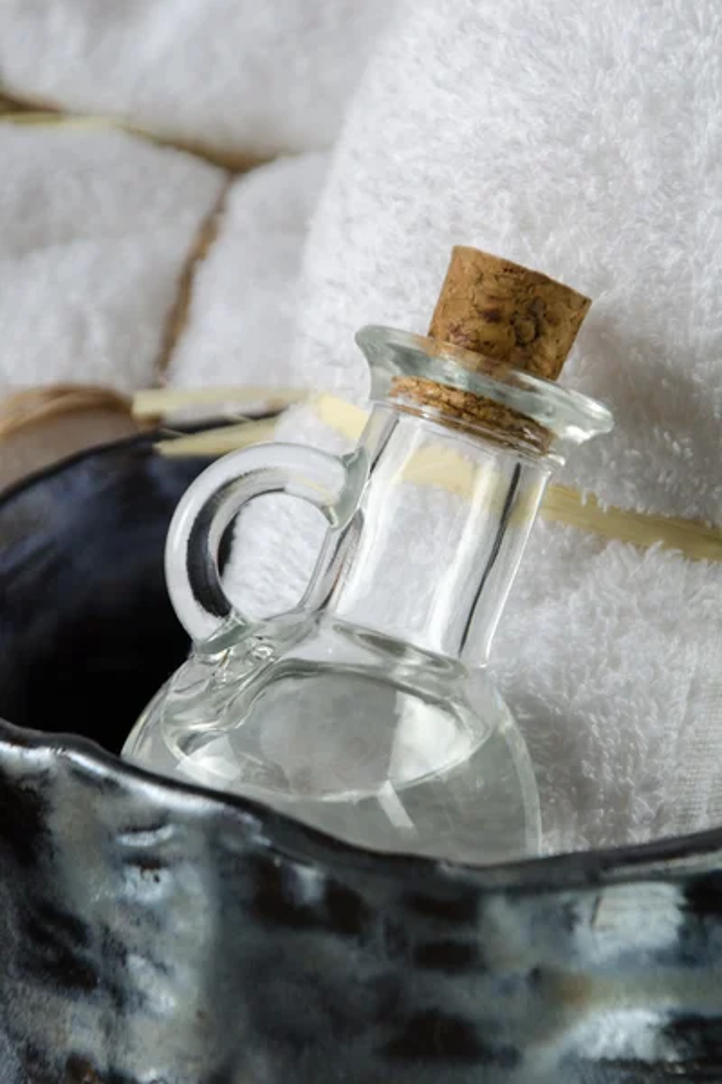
Before the grasp: does the bottle neck fit within a 0.5 in grip aperture? Yes or no? Answer: no
0.5 in of clearance, enough for the bottle handle? Yes or no? Answer: no
What's the camera depth reading for the cork stopper? Answer: 12.9 in
What distance is the bottle neck from the camera at? Answer: 14.2 in
From this vantage point, how far off is the glass bottle? Answer: 13.7 in
how wide the cork stopper is? Answer: 1.0 in
